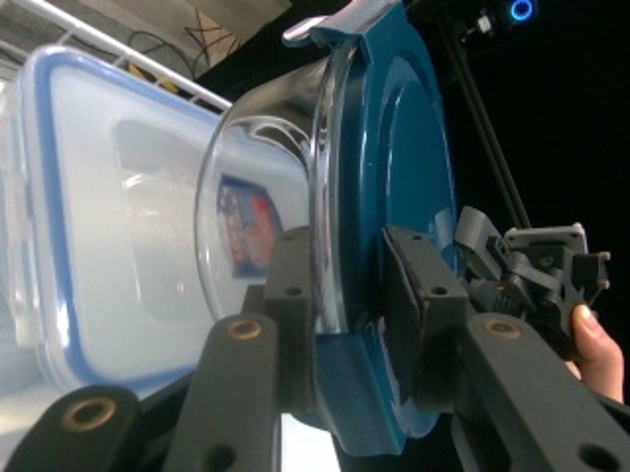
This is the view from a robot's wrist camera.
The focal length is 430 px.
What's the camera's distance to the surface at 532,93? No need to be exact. Around 121 cm.
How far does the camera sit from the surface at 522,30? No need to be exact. Roughly 123 cm.
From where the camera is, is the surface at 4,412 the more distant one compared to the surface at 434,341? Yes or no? yes
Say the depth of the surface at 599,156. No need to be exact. Its depth is about 112 cm.
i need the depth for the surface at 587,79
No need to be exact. 114 cm, roughly.
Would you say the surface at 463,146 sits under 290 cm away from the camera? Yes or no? yes
